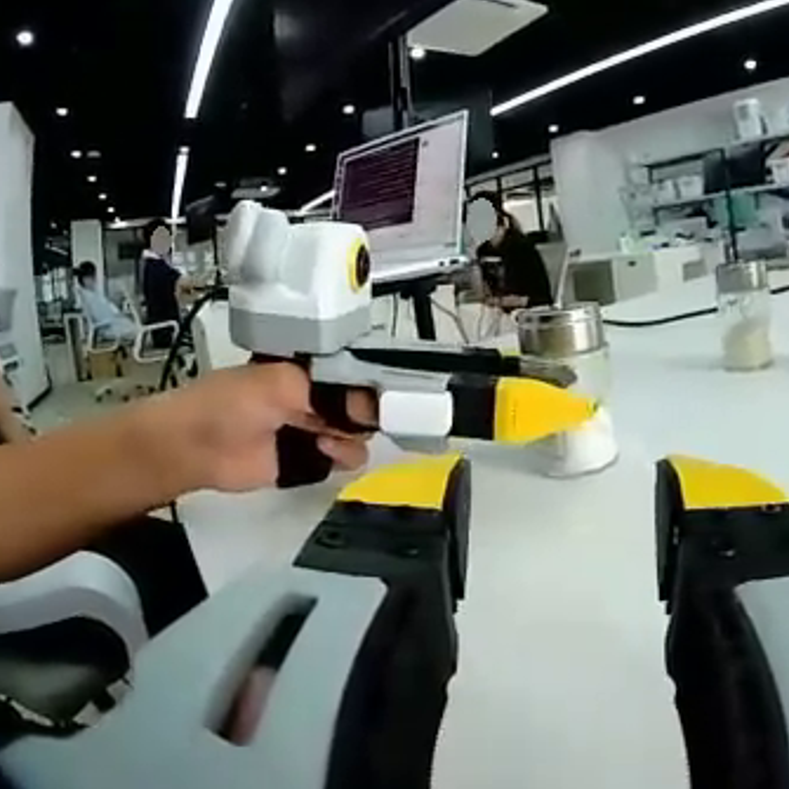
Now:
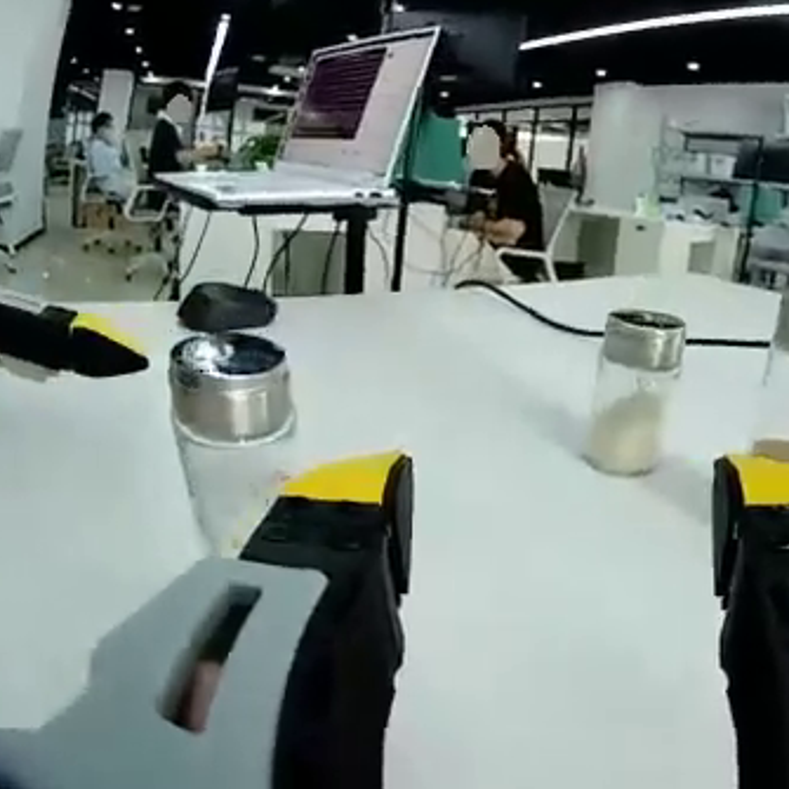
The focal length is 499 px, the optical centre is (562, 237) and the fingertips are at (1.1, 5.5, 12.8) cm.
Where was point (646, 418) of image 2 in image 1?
[760, 323]
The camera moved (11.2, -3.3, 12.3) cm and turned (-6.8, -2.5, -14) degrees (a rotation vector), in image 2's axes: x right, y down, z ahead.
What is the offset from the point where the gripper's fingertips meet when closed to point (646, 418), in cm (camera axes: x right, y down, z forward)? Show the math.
In image 1: (760, 323)
Lens distortion: too large to triangulate
Depth by eye ≈ 24.8 cm
Right of the camera ≈ 4.4 cm
Down from the camera ≈ 9.5 cm
From the fingertips = (right, down, depth) - fingertips = (4.4, 9.5, 24.8) - (1.1, 5.5, 12.8) = (3.3, 4.0, 12.0) cm
Between the fingers? no
